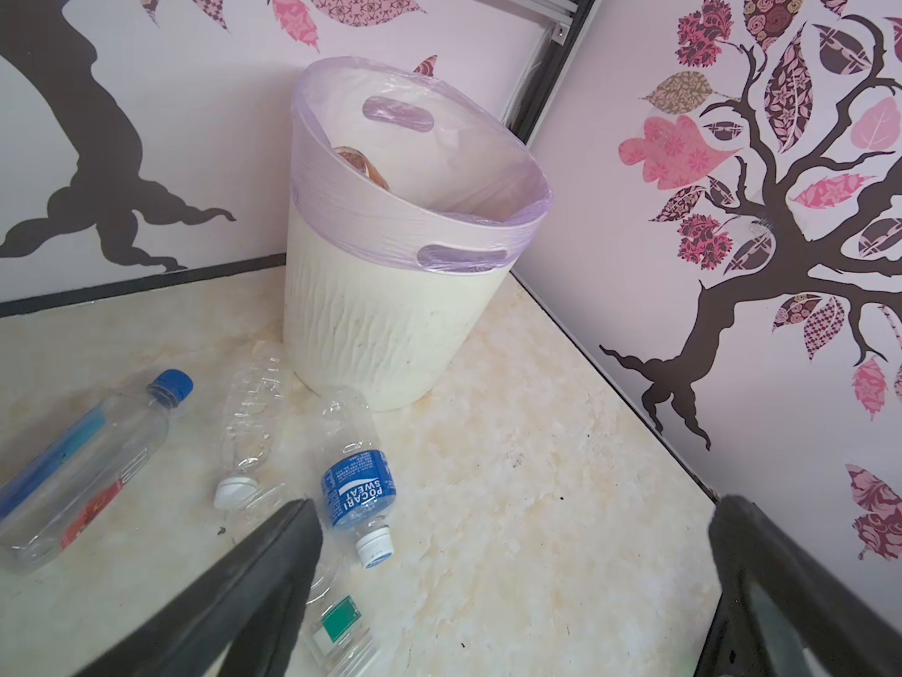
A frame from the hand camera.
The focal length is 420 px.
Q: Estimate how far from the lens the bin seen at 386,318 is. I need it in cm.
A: 40.7 centimetres
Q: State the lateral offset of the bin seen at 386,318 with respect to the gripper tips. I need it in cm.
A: Left 12.0 centimetres
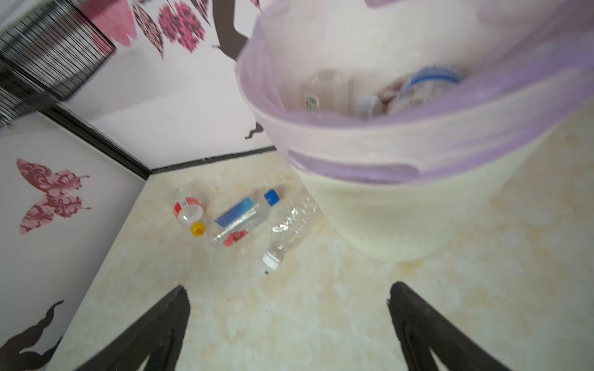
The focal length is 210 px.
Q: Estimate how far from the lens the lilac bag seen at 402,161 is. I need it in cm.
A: 11.5 centimetres
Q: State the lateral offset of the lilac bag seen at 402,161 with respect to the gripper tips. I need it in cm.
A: Right 6.2 centimetres
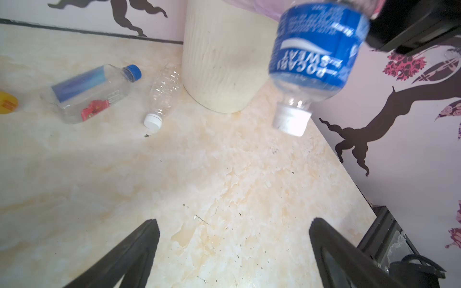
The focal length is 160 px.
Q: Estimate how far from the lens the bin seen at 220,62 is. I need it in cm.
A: 32.2 centimetres
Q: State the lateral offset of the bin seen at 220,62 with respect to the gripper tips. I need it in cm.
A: Left 2.4 centimetres
